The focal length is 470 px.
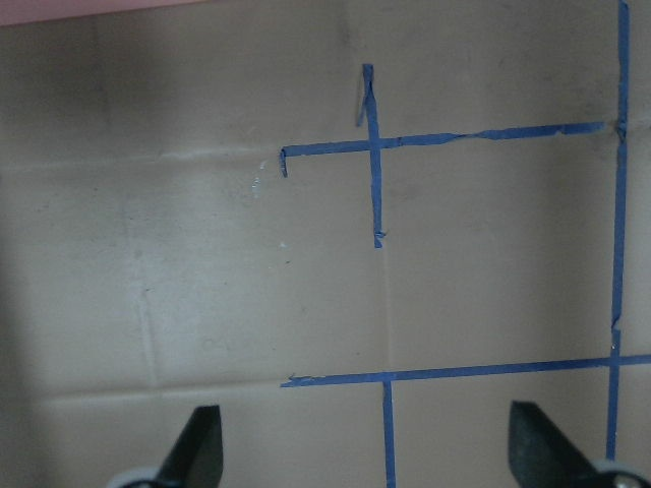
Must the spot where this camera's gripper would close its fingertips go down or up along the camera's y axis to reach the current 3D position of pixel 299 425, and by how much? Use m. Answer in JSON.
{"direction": "down", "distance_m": 0.138}

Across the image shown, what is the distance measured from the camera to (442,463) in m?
0.52

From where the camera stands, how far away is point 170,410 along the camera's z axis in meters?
0.51

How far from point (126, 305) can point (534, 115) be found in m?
0.45

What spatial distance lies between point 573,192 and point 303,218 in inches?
10.44

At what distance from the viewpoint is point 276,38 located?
17.12 inches

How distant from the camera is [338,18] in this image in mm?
431

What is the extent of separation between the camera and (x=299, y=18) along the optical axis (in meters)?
0.43

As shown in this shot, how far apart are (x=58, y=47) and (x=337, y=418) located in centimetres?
46.1

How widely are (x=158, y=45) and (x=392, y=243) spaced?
0.952 ft

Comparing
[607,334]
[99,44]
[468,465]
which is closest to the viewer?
[99,44]

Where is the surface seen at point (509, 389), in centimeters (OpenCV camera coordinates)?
(19.5, 15.4, 50.3)

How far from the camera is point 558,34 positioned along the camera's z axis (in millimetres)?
432

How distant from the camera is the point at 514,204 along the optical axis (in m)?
0.46

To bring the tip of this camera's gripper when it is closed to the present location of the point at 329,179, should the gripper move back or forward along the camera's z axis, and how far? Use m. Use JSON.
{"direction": "forward", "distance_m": 0.300}

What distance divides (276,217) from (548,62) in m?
0.29

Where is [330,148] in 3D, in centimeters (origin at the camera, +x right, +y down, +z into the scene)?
(0.3, -9.3, 45.5)

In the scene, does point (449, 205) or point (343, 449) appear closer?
point (449, 205)

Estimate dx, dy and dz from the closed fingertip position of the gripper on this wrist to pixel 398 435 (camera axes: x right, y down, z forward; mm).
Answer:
(66, 150, 355)

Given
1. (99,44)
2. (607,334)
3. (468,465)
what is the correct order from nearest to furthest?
(99,44)
(607,334)
(468,465)

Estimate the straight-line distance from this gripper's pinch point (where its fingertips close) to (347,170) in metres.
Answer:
0.33

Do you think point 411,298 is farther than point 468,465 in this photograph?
No

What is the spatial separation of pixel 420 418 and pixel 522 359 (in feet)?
0.41

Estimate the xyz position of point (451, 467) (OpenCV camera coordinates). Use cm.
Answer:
(13.8, 24.6, 52.3)

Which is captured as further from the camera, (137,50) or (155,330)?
(155,330)

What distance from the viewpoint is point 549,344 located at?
1.617 ft

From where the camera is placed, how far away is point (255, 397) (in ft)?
1.67
